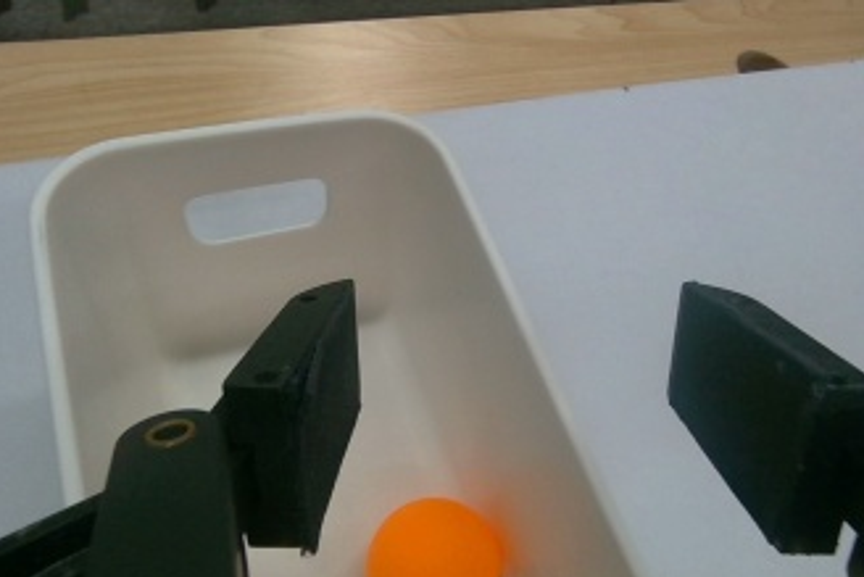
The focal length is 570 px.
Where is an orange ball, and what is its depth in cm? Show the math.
Position in the image: (435, 559)
Opposite edges: (367, 565), (501, 565)
Apparent size = 501 − 367 = 134 px
Actual size ≈ 4.1 cm
Depth = focal length × actual size ÷ apparent size = 570 × 4.1 ÷ 134 = 17.4 cm
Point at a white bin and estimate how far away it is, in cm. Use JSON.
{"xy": [162, 301], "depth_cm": 18.2}
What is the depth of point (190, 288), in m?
0.183
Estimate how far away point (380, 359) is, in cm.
22.3
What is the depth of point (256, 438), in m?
0.071
